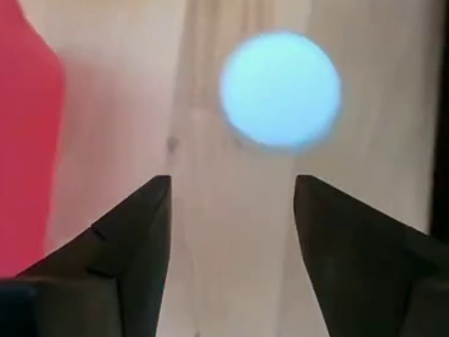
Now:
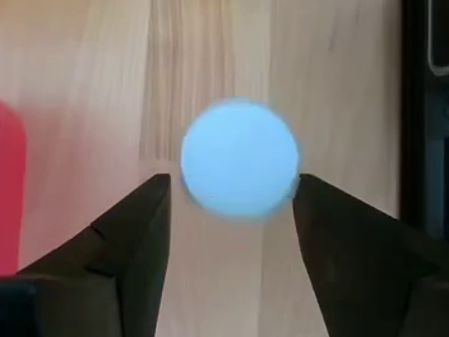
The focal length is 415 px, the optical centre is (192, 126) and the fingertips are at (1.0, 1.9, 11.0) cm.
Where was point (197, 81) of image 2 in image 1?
[235, 29]
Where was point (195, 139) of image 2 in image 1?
[237, 75]
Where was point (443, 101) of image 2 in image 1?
out of view
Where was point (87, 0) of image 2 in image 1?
out of view
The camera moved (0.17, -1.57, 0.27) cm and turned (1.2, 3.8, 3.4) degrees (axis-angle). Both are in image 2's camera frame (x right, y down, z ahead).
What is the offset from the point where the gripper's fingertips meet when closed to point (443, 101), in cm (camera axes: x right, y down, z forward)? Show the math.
Match in image 1: out of view, so can't triangulate
Depth by eye ~ 14.7 cm
Right of the camera = (x - centre x) * depth / focal length = (443 - 192) * 14.7 / 415 = 8.9 cm
Down from the camera = (y - centre y) * depth / focal length = (101 - 126) * 14.7 / 415 = -0.9 cm
From the fingertips = (right, down, depth) - fingertips = (8.9, -0.9, 14.7) - (1.0, 1.9, 11.0) = (7.9, -2.8, 3.7) cm
Between the fingers? no
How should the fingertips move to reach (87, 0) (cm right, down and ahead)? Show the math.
Match in image 1: out of view, so can't triangulate
Depth by eye ~ 16.0 cm
Right of the camera = (x - centre x) * depth / focal length = (87 - 192) * 16.0 / 415 = -4.0 cm
Down from the camera = (y - centre y) * depth / focal length = (0 - 126) * 16.0 / 415 = -4.9 cm
From the fingertips = (right, down, depth) - fingertips = (-4.0, -4.9, 16.0) - (1.0, 1.9, 11.0) = (-5.0, -6.8, 5.0) cm
Between the fingers? no
